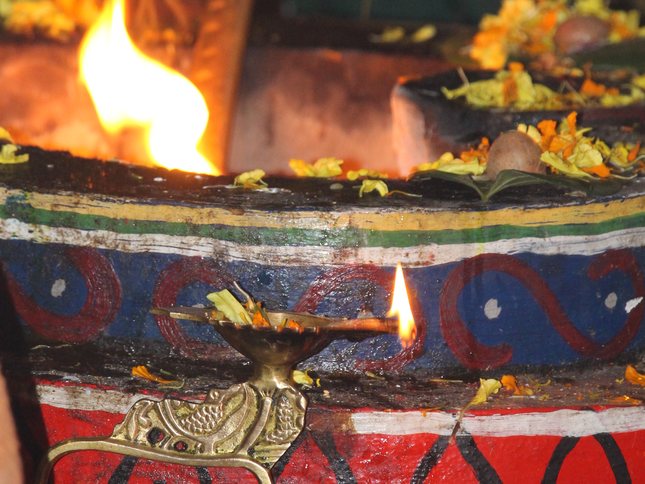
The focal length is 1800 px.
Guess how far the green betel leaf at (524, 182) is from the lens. Around 65.6 cm.
